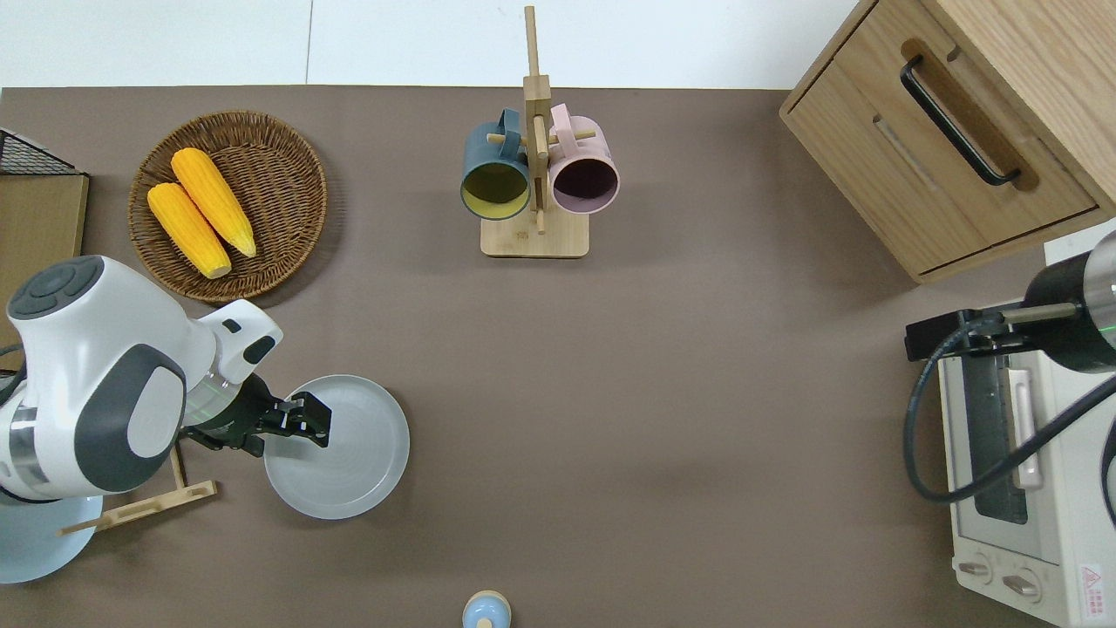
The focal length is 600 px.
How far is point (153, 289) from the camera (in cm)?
49.7
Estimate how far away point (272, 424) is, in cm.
66.1
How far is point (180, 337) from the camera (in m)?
0.511
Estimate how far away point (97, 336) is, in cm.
44.3
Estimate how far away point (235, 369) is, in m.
0.571
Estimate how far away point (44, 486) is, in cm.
42.7
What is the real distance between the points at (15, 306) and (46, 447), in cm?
10.5
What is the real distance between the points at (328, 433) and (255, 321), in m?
0.193
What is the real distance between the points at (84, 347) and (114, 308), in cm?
3.5
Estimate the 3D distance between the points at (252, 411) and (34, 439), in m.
0.204
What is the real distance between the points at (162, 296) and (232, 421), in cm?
15.4
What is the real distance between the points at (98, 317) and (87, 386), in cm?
5.1
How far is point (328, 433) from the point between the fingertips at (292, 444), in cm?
5.2
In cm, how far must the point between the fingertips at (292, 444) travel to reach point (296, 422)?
7.5
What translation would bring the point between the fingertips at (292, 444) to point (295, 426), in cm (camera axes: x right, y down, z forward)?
3.0, -3.3, -6.1
